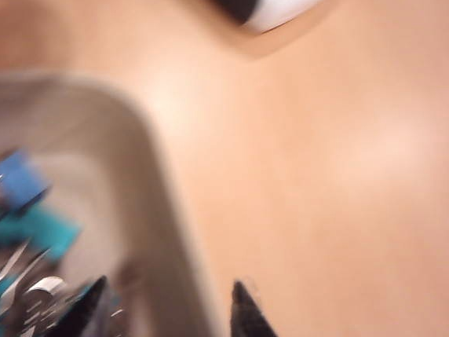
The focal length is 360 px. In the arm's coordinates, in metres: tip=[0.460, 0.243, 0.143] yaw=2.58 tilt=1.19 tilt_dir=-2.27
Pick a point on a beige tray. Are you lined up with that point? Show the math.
Beige tray: at (82, 132)
Where the gripper would land if it went straight down: (121, 333)
Offset right in the picture ≈ -0.038 m
Offset up in the picture ≈ 0.088 m
Picture right, in the arm's axes = (cos(yaw), sin(yaw)) = (cos(2.58), sin(2.58)) = (-0.846, 0.533)
Picture up, in the arm's axes = (-sin(yaw), cos(yaw)) = (-0.533, -0.846)
Move = offset right · picture right + offset up · picture up = -0.038 · (-0.846, 0.533) + 0.088 · (-0.533, -0.846) = (-0.015, -0.095) m
Goal = tip + move = (0.460, 0.243) + (-0.015, -0.095) = (0.445, 0.148) m
Distance to move = √((-0.015)² + (-0.095)²) = 0.096 m
Lined up (within 0.02 m)? 0.096 ≥ 0.02, so no
